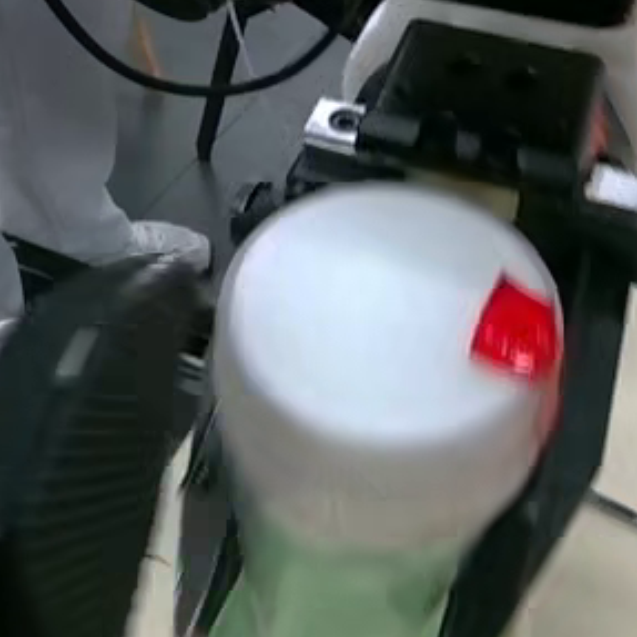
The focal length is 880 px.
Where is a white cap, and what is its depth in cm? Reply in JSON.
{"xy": [373, 438], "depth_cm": 8.6}
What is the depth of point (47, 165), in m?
0.982
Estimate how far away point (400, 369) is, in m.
0.091
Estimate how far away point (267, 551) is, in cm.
10.4
